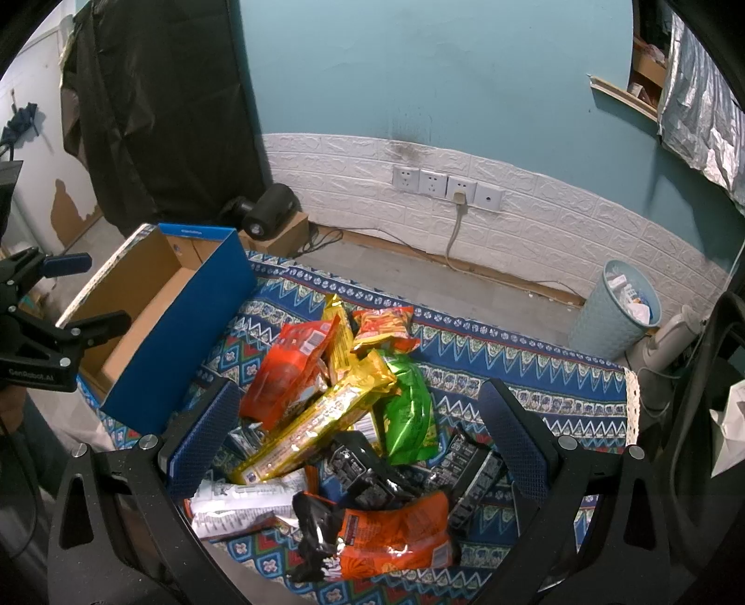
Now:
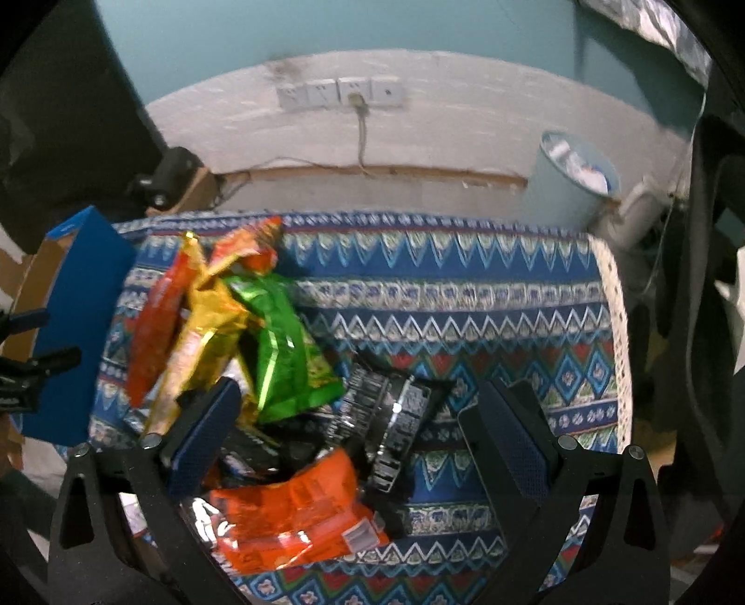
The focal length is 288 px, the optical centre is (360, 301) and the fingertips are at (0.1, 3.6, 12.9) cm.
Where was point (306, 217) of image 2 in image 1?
[434, 314]
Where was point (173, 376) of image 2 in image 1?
[319, 415]
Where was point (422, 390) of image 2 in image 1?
[497, 460]
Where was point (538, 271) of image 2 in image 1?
[585, 390]
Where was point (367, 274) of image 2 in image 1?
[470, 370]
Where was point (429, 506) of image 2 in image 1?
[477, 544]
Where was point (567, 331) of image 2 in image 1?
[595, 436]
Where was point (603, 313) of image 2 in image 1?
[622, 427]
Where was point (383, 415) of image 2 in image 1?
[470, 473]
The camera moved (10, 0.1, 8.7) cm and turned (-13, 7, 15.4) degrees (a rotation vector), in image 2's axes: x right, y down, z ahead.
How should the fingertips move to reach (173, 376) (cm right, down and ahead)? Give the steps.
Same point in image 1: (319, 415)
Lens distortion: too large to triangulate
Depth by eye ≈ 19.1 cm
Right of the camera ≈ -15.1 cm
Down from the camera ≈ 6.1 cm
Offset = (right, down, depth) - fingertips = (-15.1, 6.1, 19.1) - (0.1, 3.6, 12.9) = (-15.2, 2.5, 6.2) cm
If I closed now, would that point be between the fingertips? no
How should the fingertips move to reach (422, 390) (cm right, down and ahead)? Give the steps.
Same point in image 1: (497, 460)
Lens distortion: too large to triangulate
Depth by eye ≈ 21.1 cm
Right of the camera ≈ 4.8 cm
Down from the camera ≈ 6.9 cm
Offset = (right, down, depth) - fingertips = (4.8, 6.9, 21.1) - (0.1, 3.6, 12.9) = (4.7, 3.3, 8.2) cm
If I closed now, would that point be between the fingertips? no
